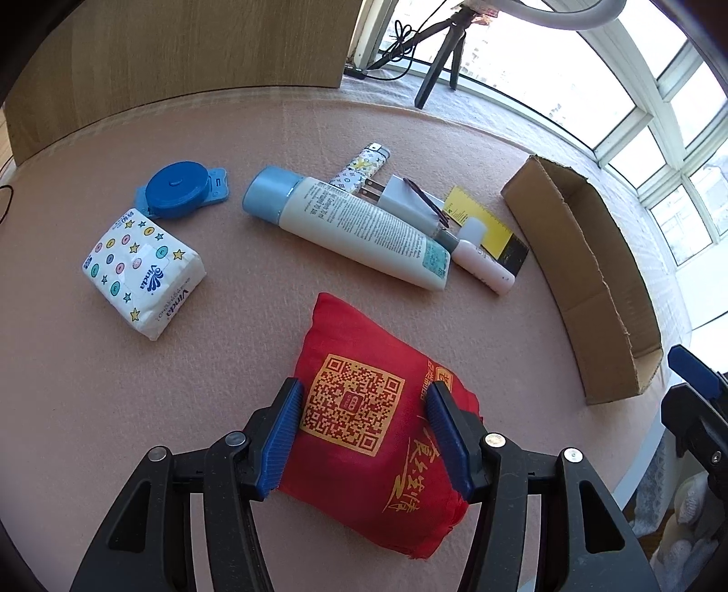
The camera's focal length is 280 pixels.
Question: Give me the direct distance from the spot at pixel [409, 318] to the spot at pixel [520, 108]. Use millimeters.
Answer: Looks like 665 millimetres.

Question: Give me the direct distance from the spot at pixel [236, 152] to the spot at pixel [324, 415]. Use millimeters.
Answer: Looks like 219 millimetres.

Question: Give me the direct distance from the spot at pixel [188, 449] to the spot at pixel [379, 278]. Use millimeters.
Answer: Looks like 157 millimetres.

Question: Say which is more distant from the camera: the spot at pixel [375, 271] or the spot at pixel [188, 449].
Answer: The spot at pixel [375, 271], it's more distant.

